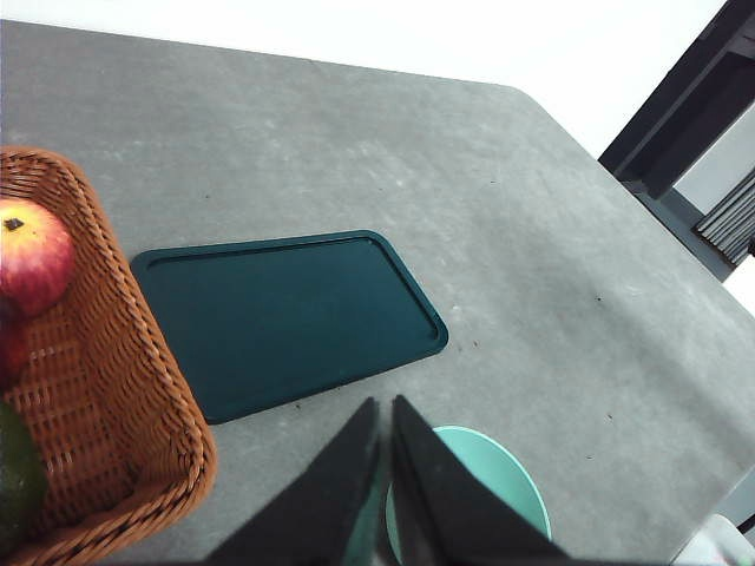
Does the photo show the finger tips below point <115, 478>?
No.
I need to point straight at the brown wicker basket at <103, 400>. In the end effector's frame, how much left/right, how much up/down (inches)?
Aligning the claw with the brown wicker basket at <103, 400> in the gripper frame takes 7.2 in left and 4.8 in down.
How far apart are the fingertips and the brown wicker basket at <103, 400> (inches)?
The brown wicker basket at <103, 400> is 11.5 in away.
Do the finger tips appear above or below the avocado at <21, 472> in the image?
In the image, the finger tips are above the avocado at <21, 472>.
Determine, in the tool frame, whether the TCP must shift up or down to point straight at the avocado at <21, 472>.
In the end effector's frame, pointing straight at the avocado at <21, 472> requires the gripper to move down.
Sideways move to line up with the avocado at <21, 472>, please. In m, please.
Best guess: 0.182 m left.
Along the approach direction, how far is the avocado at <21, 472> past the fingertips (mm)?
Something like 111 mm.
